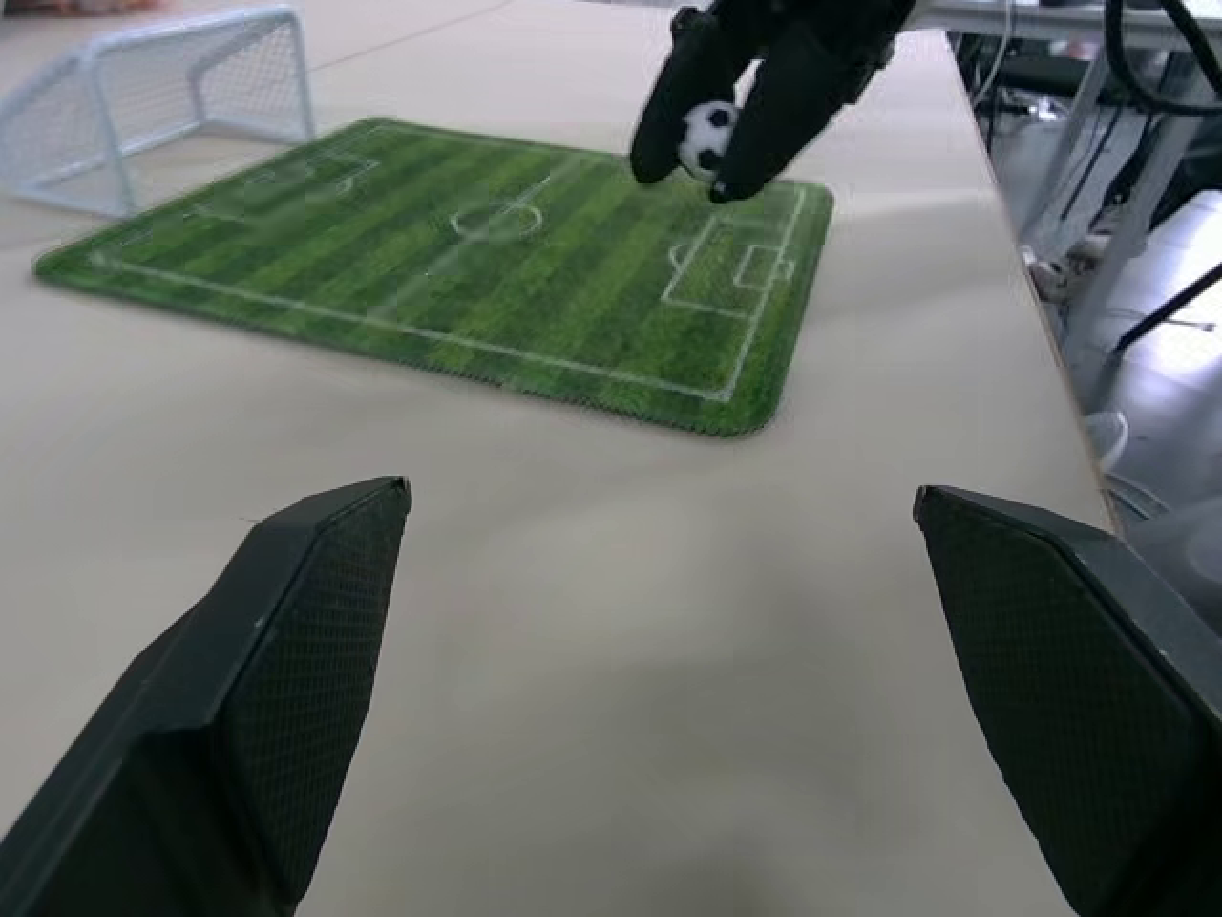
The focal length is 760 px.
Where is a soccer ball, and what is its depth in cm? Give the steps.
Location: (711, 123)
Opposite edges: (693, 174), (717, 101)
Apparent size = √((717 - 693)² + (174 - 101)²) = 77 px
Physical size ≈ 2.2 cm
Depth = focal length × physical size / apparent size = 760 × 2.2 / 77 = 21.7 cm
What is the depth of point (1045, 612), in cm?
7.3
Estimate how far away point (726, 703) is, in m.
0.12
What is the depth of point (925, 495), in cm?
10.2
